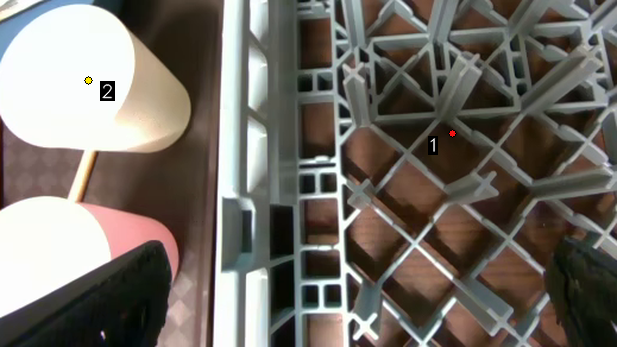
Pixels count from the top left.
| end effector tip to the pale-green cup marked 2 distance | 18 cm |
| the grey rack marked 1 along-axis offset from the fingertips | 16 cm |
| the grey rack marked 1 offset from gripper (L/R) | 7 cm to the right |
